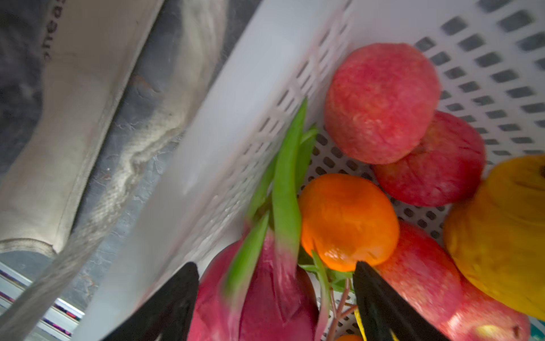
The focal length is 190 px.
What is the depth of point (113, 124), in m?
0.161
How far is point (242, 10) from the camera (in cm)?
13.6
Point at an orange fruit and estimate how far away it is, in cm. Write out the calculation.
Pixel: (350, 225)
Opposite edges: (302, 225), (397, 218)
Size in the image = √((397 - 302)² + (225 - 218)²) = 95 px
Real size ≈ 5.6 cm
Distance from the camera = focal length · real size / size in the image = 190 · 5.6 / 95 = 11.2 cm
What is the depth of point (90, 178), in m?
0.175
